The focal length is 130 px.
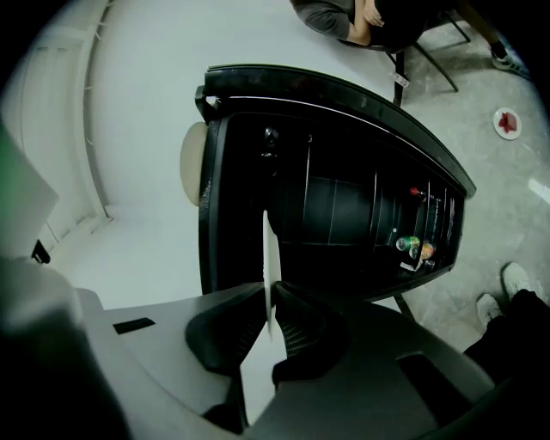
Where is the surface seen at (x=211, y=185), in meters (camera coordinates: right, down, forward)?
(-0.099, -0.052, 0.186)

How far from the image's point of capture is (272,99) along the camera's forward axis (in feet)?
0.53

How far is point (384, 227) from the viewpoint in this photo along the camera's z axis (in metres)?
0.55

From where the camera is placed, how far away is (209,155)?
0.582 feet

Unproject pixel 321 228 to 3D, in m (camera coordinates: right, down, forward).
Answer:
(0.195, 0.039, 0.524)

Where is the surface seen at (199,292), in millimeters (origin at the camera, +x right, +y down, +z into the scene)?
(-389, 381, 561)

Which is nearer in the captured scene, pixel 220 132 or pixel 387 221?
pixel 220 132

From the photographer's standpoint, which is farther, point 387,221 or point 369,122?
point 387,221

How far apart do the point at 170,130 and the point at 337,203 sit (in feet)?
3.42

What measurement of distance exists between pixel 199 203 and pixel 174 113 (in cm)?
91.2

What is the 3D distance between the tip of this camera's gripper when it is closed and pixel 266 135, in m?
0.24

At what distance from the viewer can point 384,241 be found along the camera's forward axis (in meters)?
0.56

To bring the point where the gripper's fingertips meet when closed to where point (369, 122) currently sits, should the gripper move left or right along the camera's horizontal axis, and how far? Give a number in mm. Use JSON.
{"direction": "right", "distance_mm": 185}

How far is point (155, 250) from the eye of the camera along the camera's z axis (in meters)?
0.67

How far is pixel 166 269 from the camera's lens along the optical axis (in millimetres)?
618

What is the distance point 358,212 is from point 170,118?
1.23 meters

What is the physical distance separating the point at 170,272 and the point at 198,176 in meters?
0.76

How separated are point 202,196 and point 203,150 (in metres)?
0.07

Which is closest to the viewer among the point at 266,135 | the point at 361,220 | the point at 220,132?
the point at 220,132

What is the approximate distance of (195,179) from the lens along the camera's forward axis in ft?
0.61

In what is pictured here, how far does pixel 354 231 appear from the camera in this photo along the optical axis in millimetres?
541

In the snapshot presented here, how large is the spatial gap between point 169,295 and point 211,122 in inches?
30.78

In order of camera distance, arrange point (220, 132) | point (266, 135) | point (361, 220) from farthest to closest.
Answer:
1. point (361, 220)
2. point (266, 135)
3. point (220, 132)

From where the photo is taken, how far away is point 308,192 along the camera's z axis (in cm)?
49.7

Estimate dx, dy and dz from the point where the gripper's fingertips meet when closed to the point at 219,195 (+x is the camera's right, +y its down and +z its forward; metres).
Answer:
(-0.082, -0.090, 0.089)
